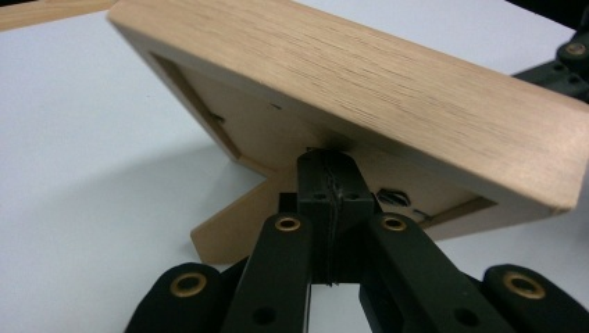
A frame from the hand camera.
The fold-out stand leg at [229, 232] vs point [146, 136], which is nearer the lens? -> the fold-out stand leg at [229, 232]
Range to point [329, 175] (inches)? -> 3.3 inches
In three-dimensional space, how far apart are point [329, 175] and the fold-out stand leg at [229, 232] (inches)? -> 2.8 inches
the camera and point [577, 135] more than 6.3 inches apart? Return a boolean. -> false
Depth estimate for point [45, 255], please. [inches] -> 5.9 inches
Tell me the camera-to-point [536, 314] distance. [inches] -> 1.9 inches
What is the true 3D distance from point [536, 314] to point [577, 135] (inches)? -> 2.1 inches
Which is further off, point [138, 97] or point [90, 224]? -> point [138, 97]
